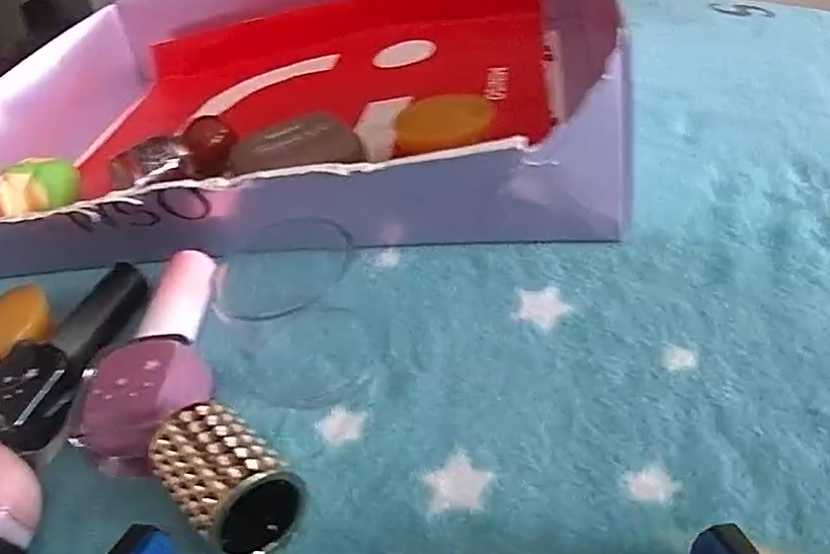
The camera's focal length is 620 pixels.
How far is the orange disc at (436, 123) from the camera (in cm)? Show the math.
Real size ≈ 3.6 cm
Edges: (395, 131), (494, 114)
Apparent size = sqrt((494 - 395)^2 + (131 - 114)^2) = 100 px
Depth = focal length * real size / apparent size = 620 * 3.6 / 100 = 22.3 cm
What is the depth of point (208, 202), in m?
0.176
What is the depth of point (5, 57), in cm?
329.1
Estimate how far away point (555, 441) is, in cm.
13.8
